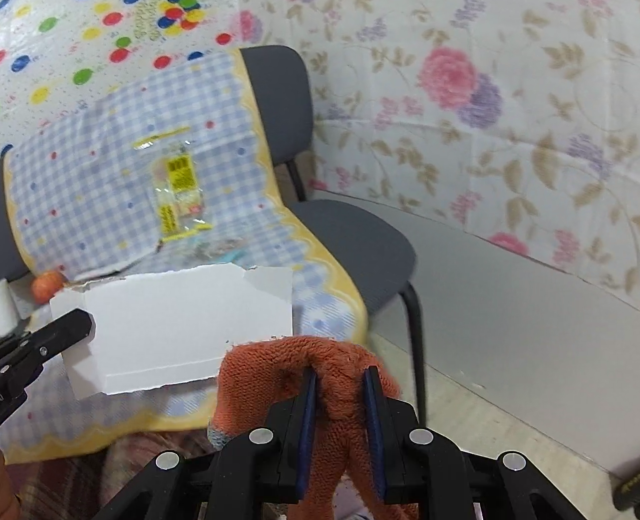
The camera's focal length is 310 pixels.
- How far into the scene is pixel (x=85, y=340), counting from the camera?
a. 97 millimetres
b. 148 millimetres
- b
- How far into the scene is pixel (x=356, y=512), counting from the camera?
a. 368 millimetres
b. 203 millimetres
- a
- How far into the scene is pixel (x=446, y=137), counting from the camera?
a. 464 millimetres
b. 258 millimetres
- a
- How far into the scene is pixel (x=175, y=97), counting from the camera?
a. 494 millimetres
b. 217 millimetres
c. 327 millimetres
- a
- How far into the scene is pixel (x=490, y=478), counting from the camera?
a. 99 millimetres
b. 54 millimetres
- b
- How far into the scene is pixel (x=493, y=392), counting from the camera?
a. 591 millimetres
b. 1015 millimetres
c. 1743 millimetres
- a
